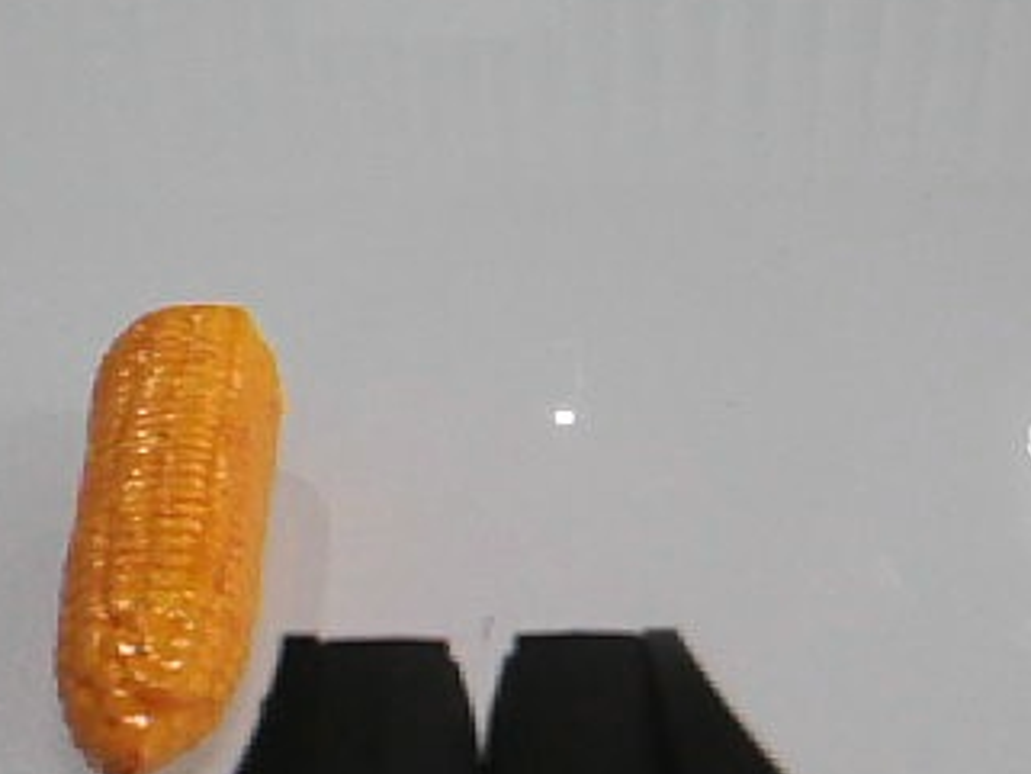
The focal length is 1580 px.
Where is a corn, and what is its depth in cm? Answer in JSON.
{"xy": [175, 525], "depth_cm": 32.3}
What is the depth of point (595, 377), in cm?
43.3
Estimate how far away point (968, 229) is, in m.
0.495
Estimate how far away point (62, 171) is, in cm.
55.2
